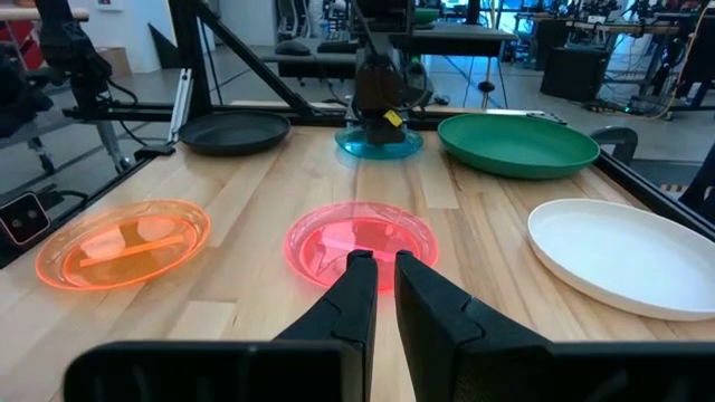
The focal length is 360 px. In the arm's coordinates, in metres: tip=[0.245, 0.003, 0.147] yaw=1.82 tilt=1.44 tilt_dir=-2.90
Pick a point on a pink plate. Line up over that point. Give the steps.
Pink plate: pixel (360, 239)
Going straight down, the gripper lands: below the image
Error right in the image: about 0.001 m
Error up in the image: about 0.248 m
Image right, in the arm's axes = (cos(yaw), sin(yaw)) = (cos(1.82), sin(1.82)) = (-0.247, 0.969)
Image up, in the arm's axes = (-sin(yaw), cos(yaw)) = (-0.969, -0.247)
Move = error right * image right + error up * image up = 0.001 * (-0.247, 0.969) + 0.248 * (-0.969, -0.247) = (-0.241, -0.060) m
New position = tip + move = (0.245, 0.003) + (-0.241, -0.060) = (0.004, -0.057) m
Distance to move = sqrt((-0.241)^2 + (-0.060)^2) = 0.248 m
Lined up before moving (within 0.02 m)? 0.248 >= 0.02, so no
